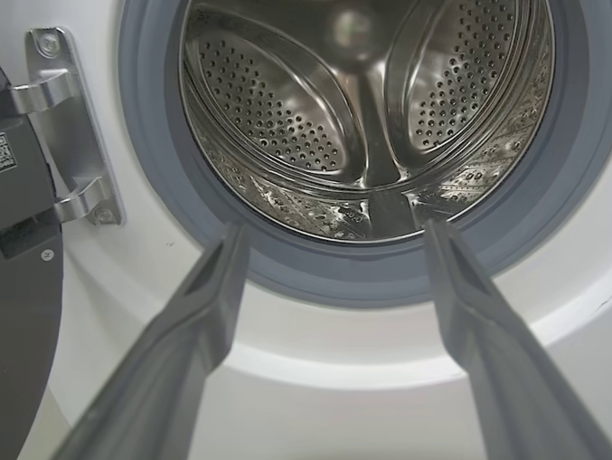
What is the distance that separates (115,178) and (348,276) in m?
0.204

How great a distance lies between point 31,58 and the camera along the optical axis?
292 millimetres

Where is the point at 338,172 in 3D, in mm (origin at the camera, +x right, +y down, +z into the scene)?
(55, -98, 760)

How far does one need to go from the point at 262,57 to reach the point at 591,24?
0.488 metres

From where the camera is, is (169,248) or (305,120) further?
(305,120)

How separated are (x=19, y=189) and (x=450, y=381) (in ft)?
1.225

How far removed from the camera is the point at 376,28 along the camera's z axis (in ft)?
2.047

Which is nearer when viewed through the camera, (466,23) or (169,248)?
(169,248)

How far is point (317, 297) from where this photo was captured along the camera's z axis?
394mm

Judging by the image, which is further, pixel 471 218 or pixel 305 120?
pixel 305 120

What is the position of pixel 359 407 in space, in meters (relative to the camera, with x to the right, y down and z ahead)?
(0.052, 0.174, 0.443)

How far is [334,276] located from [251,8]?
42.2 cm

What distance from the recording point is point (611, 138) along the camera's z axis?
0.974 ft

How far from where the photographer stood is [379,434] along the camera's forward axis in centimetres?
46.6

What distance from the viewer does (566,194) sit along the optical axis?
1.062 feet

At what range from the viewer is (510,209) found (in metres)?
0.369

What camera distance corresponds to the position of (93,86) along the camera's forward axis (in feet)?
1.004
